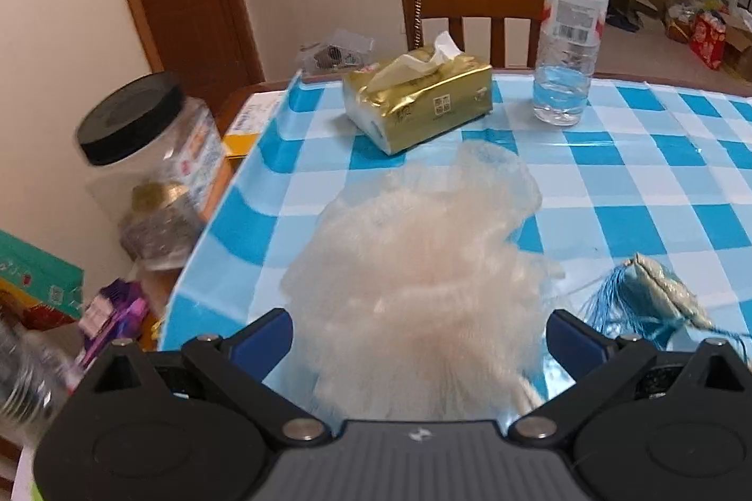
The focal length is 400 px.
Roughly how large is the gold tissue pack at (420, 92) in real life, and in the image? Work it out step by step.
Physical size ≈ 15.2 cm
Opposite edges: (353, 121), (487, 64)
Apparent size = √((487 - 353)² + (121 - 64)²) = 146 px
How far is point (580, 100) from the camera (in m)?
0.39
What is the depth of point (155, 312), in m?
0.26
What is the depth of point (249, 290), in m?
0.28
